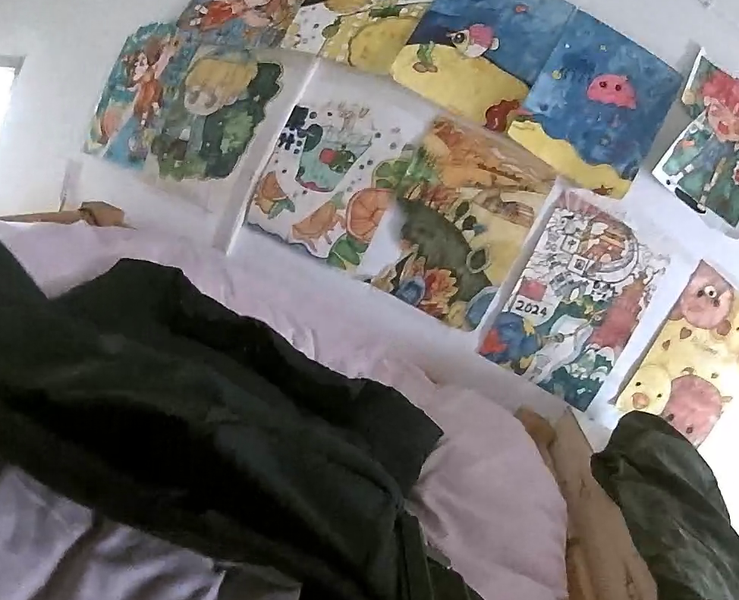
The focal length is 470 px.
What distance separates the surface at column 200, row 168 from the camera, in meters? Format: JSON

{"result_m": 0.954}

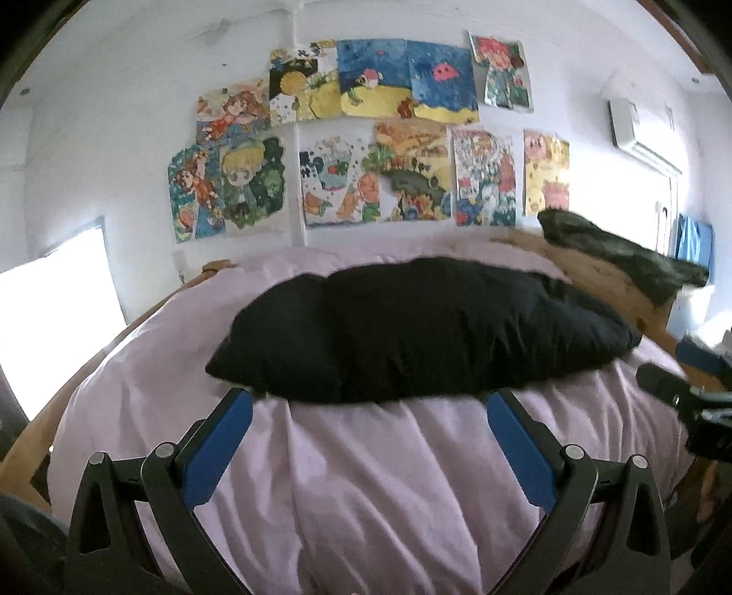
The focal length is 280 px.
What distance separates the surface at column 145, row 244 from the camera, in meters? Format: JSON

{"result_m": 0.908}

